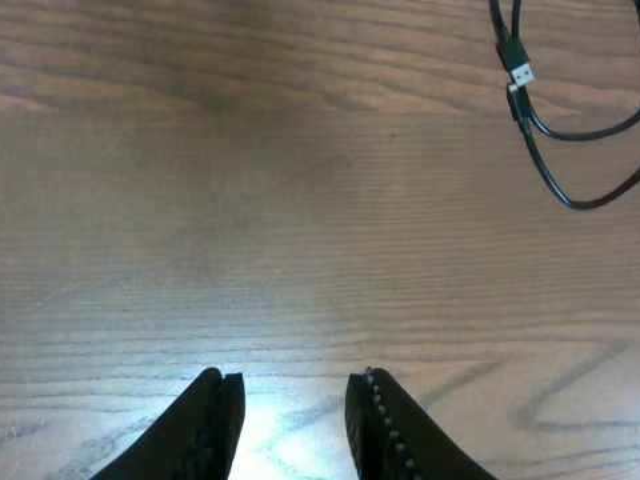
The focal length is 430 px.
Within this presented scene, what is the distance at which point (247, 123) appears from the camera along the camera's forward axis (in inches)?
10.77

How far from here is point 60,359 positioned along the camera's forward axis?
0.791 ft

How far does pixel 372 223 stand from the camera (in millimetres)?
295

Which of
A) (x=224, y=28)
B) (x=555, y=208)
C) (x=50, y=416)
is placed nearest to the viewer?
(x=50, y=416)

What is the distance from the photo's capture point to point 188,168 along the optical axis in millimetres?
263

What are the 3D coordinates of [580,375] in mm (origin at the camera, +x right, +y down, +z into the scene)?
(198, 103, 338)

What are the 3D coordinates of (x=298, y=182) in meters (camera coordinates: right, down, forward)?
(-0.015, -0.038, 0.282)

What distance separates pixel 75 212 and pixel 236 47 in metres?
0.14

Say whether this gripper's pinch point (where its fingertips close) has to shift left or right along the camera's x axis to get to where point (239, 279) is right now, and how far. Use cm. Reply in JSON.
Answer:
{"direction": "left", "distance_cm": 4.5}

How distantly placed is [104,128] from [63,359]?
0.14 metres

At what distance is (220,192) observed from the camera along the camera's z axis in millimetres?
268

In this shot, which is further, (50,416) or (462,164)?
(462,164)

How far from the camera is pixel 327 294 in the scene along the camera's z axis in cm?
28.5

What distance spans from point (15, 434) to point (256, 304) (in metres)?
0.15

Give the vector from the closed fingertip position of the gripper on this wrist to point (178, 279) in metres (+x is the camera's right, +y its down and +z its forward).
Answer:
(-0.081, -0.010, 0.165)

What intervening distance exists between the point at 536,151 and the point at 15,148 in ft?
1.14

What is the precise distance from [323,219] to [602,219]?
0.740ft

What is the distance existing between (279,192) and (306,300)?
0.07 meters

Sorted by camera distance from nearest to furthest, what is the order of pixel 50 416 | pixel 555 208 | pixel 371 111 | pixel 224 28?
pixel 50 416 → pixel 224 28 → pixel 371 111 → pixel 555 208

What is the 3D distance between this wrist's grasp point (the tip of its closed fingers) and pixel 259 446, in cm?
20.3

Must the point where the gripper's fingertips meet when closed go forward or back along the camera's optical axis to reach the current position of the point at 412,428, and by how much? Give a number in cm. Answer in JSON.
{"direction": "back", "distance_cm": 2.5}

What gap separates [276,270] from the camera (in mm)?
277

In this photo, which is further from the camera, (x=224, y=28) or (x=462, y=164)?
(x=462, y=164)

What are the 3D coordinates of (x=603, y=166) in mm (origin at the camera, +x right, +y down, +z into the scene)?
(221, -58, 348)

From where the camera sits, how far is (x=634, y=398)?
351mm

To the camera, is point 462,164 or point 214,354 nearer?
point 214,354

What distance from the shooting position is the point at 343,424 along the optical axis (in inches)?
11.28
